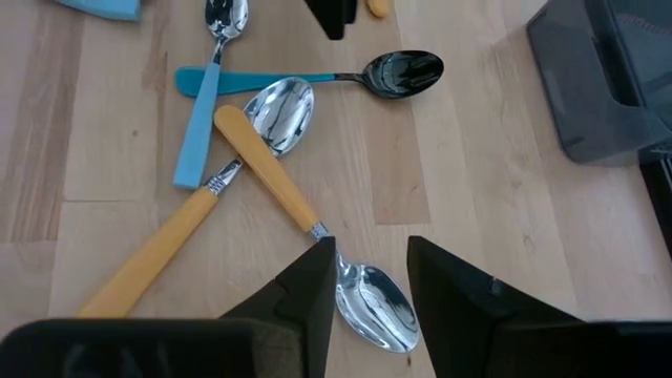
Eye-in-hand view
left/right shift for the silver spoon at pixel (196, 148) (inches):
left: 3.8
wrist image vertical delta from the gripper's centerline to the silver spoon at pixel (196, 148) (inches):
up: 0.3
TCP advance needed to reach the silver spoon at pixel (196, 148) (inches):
4.1
